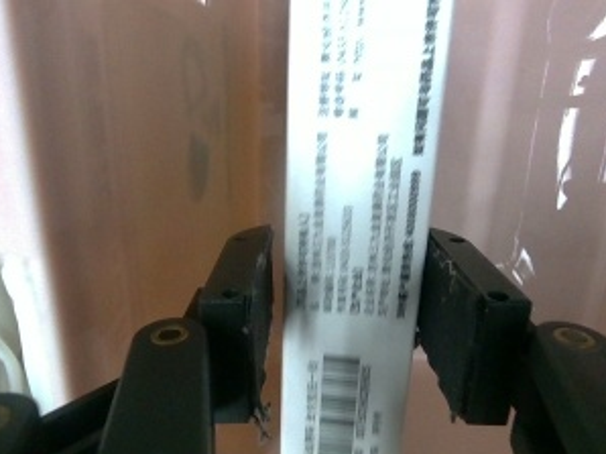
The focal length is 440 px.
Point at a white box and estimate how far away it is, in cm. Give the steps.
Position in the image: (365, 245)
Endpoints: (286, 241), (426, 246)
Span in pixels = √((426 − 286)² + (246 − 241)²) = 140 px
True span ≈ 2.5 cm
Depth = focal length × true span ÷ span in pixels = 440 × 2.5 ÷ 140 = 7.9 cm
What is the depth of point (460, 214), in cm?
17.8
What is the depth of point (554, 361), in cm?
6.2
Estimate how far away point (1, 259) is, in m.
0.21
